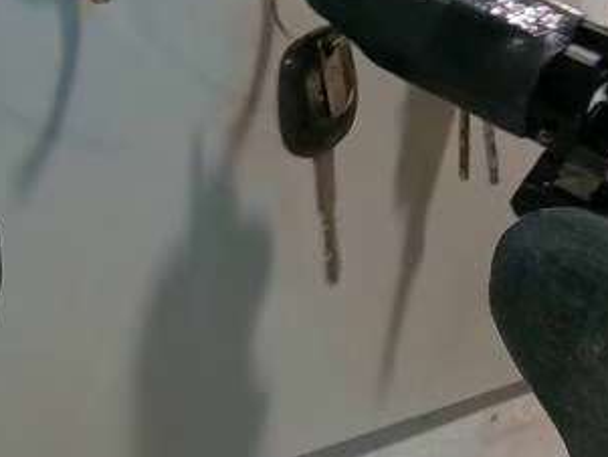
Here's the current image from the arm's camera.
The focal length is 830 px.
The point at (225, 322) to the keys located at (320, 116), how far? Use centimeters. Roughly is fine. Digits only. 8
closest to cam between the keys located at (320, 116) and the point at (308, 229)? keys located at (320, 116)
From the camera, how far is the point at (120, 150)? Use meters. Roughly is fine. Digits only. 0.23
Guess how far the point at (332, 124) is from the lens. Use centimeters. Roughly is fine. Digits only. 23
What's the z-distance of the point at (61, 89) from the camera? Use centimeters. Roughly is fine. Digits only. 22
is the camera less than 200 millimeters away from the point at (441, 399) No.
